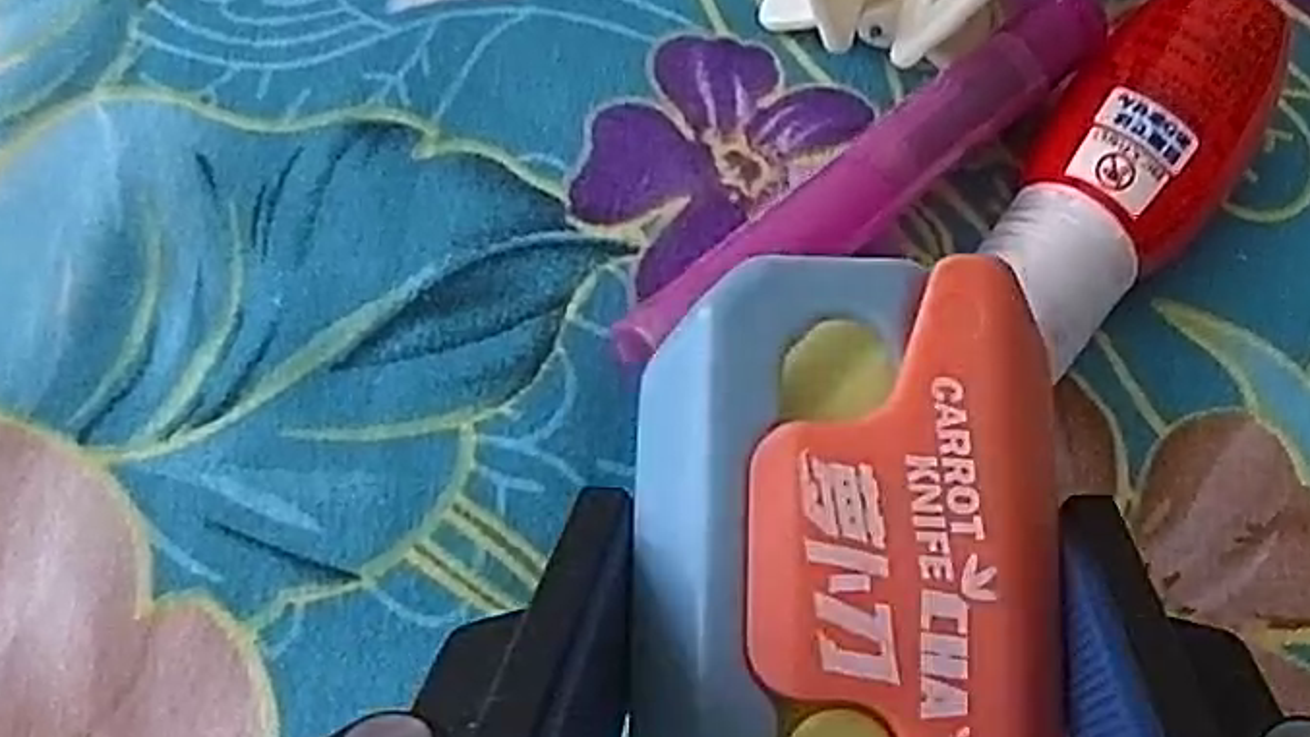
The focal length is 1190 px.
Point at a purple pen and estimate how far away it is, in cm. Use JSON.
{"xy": [1053, 28], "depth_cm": 16.4}
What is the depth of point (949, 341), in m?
0.113
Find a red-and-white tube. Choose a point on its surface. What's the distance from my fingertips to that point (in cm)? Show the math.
Where the fingertips would meet: at (831, 519), depth ≈ 13.1 cm
Red-and-white tube: at (1150, 132), depth ≈ 15.6 cm
Forward = object depth - fingertip depth = 15.6 - 13.1 = 2.5 cm
Right of the fingertips ≈ 4.3 cm
Down from the fingertips ≈ -4.5 cm
Total distance = √(forward² + right² + down²) = √(2.5² + 4.3² + (-4.5)²) = 6.7 cm
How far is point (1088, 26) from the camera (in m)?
0.165
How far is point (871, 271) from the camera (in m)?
0.117
